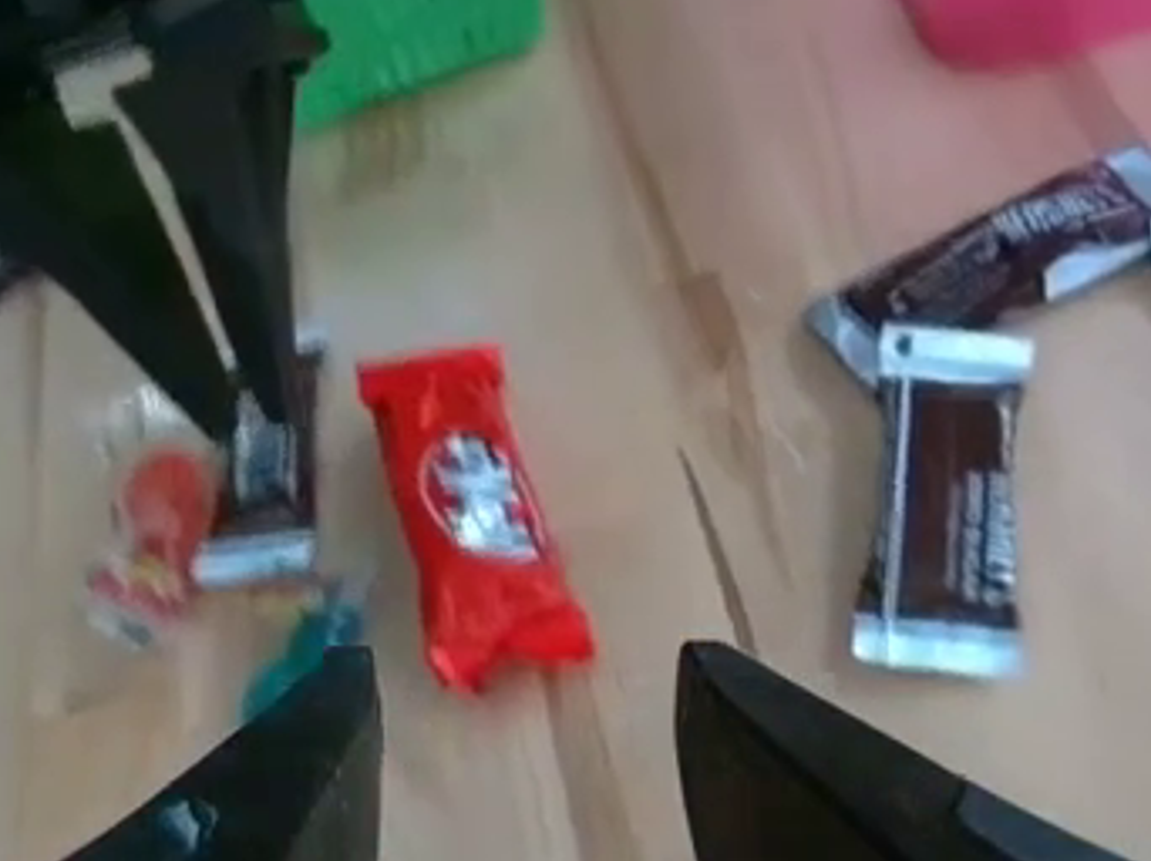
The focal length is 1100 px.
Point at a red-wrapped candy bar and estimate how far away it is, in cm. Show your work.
Location: (499, 607)
Edges: (406, 530), (533, 498)
Span in pixels = √((533 − 406)² + (530 − 498)²) = 131 px
True span ≈ 3.1 cm
Depth = focal length × true span / span in pixels = 1100 × 3.1 / 131 = 26.0 cm
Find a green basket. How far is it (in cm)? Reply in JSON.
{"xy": [432, 1], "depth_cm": 31.1}
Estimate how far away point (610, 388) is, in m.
0.276
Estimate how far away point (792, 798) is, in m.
0.080
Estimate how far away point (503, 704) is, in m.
0.246
